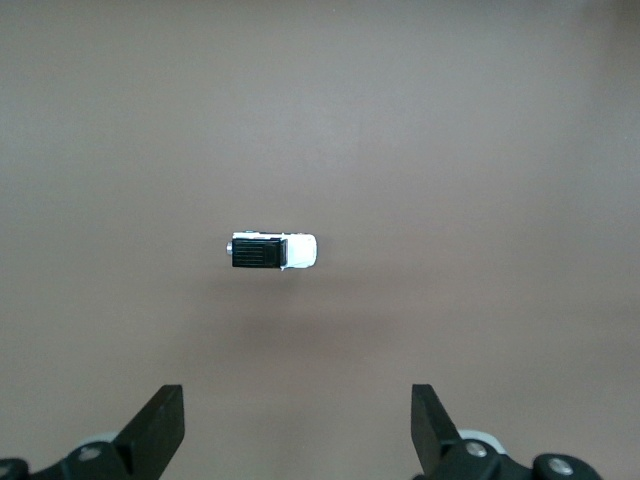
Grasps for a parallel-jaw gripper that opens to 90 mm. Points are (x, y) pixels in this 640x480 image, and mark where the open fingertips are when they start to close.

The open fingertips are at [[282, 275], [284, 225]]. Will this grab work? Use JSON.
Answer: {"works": true}

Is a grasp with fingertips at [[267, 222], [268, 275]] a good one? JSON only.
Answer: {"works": true}

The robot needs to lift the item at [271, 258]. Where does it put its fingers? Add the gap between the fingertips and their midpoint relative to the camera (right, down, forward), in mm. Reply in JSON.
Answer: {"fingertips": [[272, 271], [273, 227]], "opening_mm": 68, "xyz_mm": [-76, 8, 587]}

